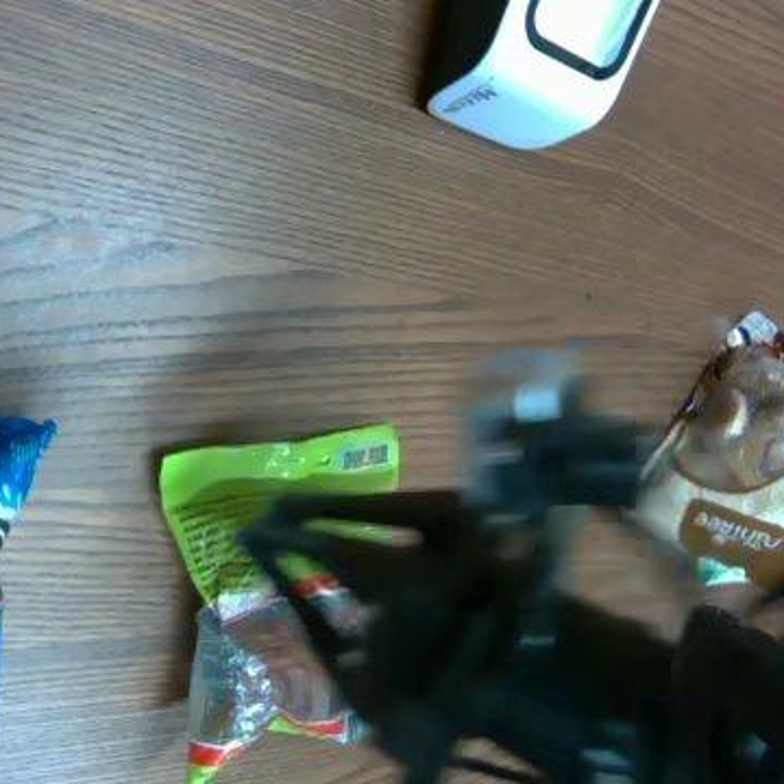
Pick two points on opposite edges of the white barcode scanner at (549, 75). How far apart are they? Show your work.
Real span ≈ 10.7 cm
Endpoints: (421, 75), (628, 75)
Apparent span = 628 - 421 = 207 px
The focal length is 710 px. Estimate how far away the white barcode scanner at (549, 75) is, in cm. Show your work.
Depth = focal length · real span / apparent span = 710 · 10.7 / 207 = 36.7 cm
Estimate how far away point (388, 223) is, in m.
0.388
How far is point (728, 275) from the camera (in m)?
0.542
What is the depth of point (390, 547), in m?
0.248
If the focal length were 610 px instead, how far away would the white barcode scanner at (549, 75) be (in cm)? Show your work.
Depth = focal length · real span / apparent span = 610 · 10.7 / 207 = 31.5 cm
